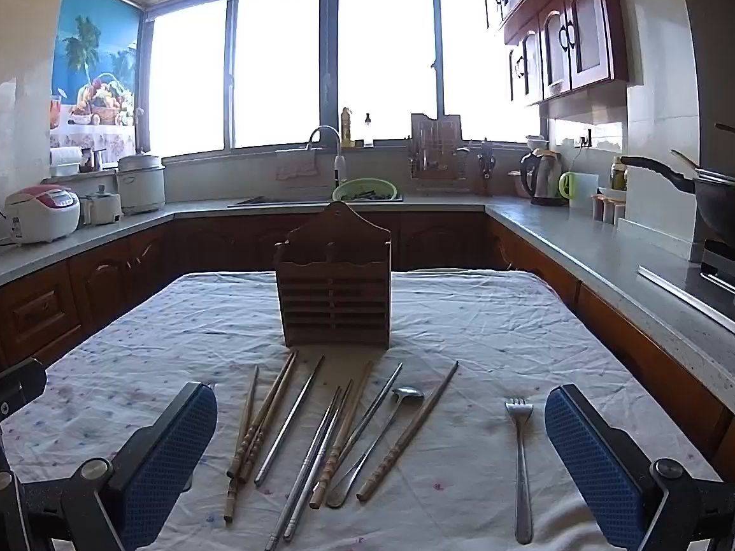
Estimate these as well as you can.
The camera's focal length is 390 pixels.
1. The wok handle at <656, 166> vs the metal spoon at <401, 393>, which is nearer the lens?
The metal spoon
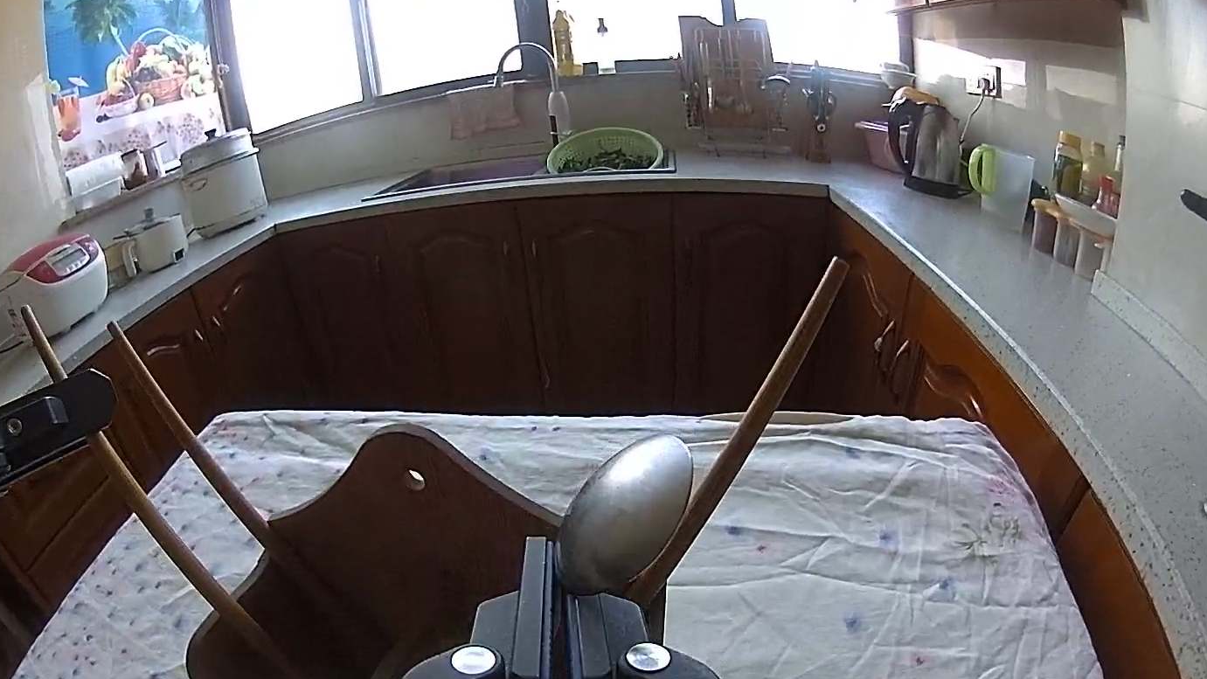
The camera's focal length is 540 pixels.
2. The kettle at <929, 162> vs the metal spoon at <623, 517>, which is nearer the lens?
The metal spoon
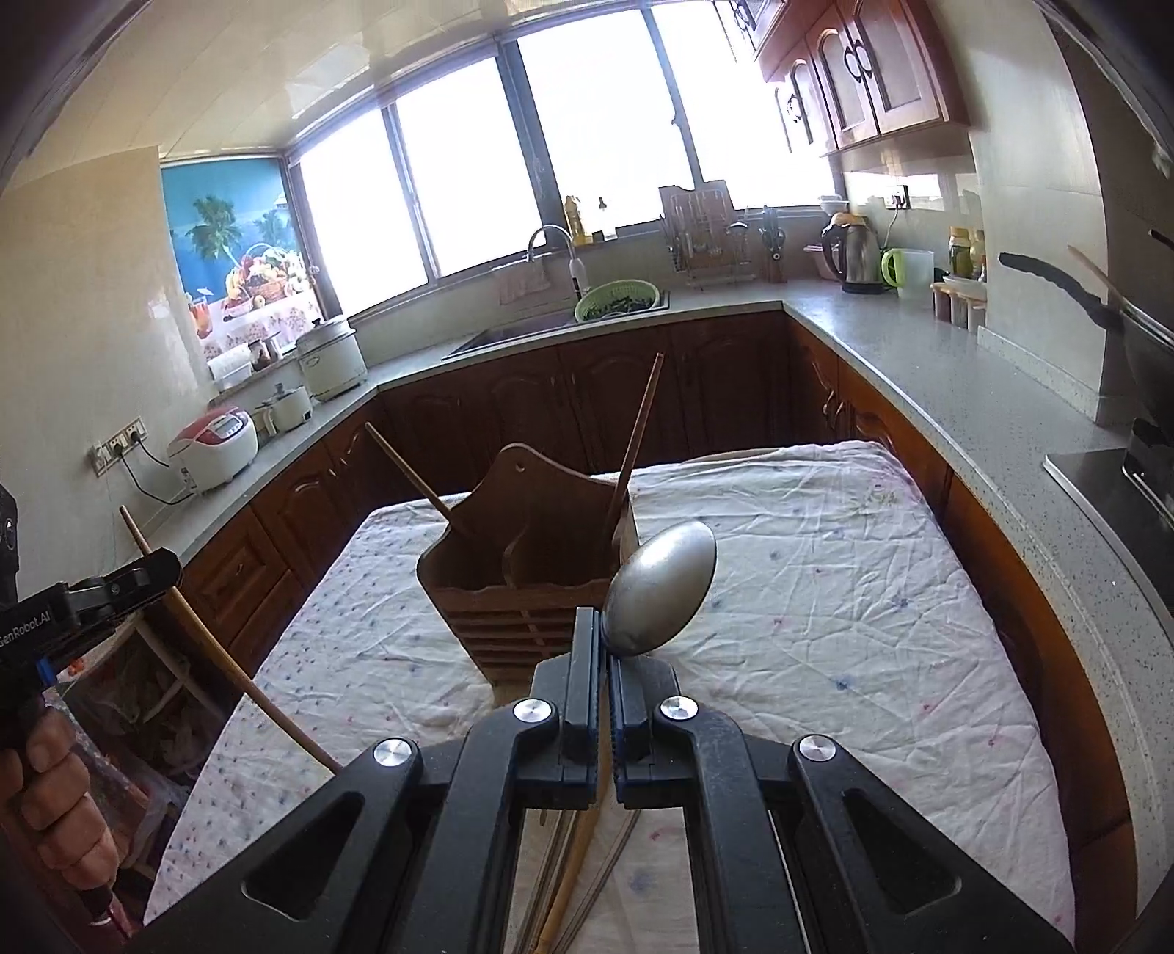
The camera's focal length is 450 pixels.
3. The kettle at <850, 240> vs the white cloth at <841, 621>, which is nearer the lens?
The white cloth
